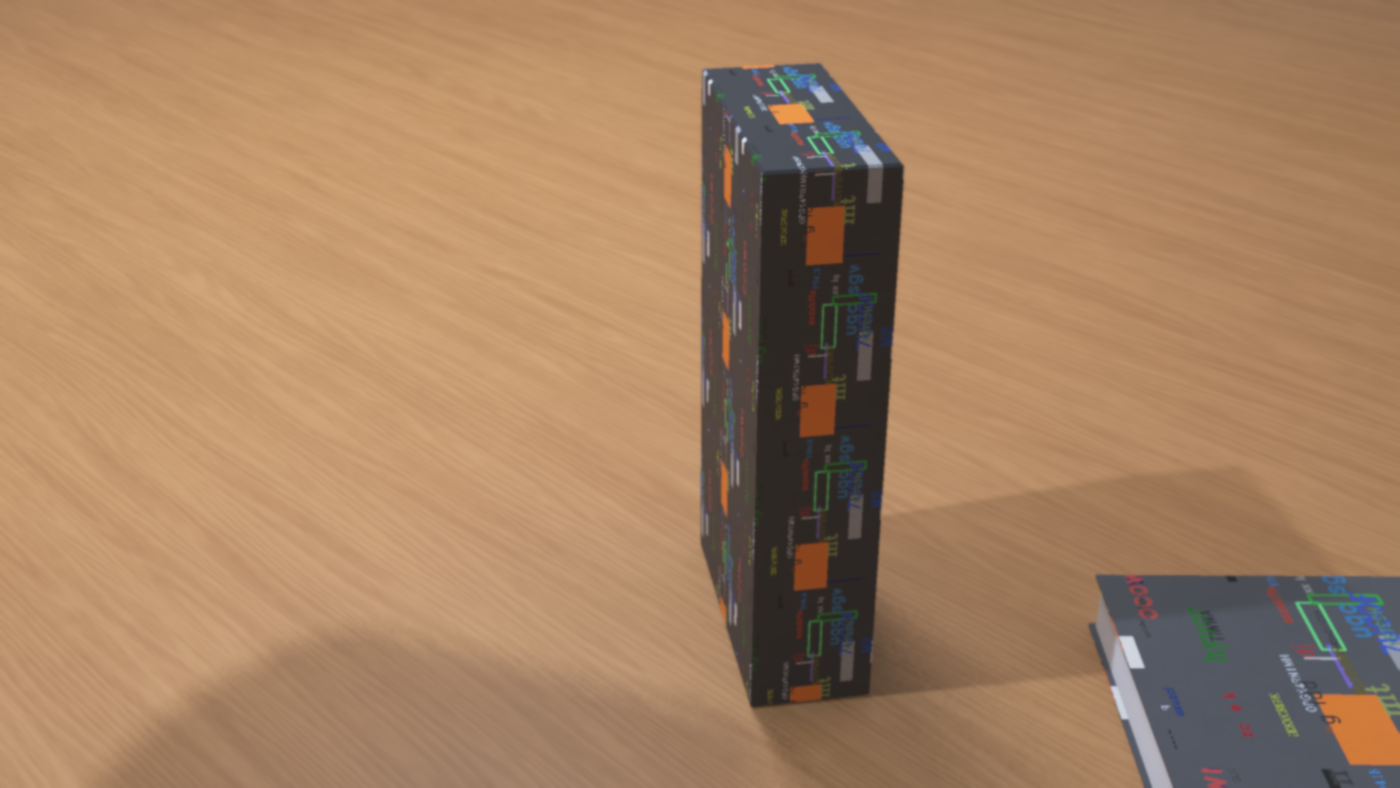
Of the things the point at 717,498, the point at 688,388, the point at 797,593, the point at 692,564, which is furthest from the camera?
the point at 688,388

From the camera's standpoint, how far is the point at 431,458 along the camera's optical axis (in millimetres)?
615

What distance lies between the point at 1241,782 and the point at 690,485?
0.238 meters

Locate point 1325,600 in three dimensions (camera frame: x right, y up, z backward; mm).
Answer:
(198, -65, -499)

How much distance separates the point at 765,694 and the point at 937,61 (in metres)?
0.694

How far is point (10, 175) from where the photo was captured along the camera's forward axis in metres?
0.886

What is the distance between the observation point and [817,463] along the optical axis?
0.445m

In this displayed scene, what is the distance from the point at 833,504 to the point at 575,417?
212mm

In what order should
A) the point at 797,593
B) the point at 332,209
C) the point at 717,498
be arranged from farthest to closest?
the point at 332,209, the point at 717,498, the point at 797,593

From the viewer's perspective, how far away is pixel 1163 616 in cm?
49.2

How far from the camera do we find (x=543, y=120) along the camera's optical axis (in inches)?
38.22

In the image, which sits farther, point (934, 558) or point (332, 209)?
point (332, 209)

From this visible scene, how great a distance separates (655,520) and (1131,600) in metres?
0.172

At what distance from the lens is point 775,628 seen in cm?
47.1

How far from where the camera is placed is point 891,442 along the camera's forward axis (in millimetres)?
626

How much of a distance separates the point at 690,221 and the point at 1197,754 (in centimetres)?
45.8

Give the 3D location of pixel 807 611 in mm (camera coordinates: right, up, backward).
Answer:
(32, -65, -470)

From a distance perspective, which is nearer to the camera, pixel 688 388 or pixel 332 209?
pixel 688 388

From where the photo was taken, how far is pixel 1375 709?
0.453 m

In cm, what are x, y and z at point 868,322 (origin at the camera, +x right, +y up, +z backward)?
(4.5, 1.9, -42.7)

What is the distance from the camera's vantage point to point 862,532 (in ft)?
1.507

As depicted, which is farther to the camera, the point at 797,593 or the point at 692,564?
the point at 692,564

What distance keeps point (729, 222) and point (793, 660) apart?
13.3cm
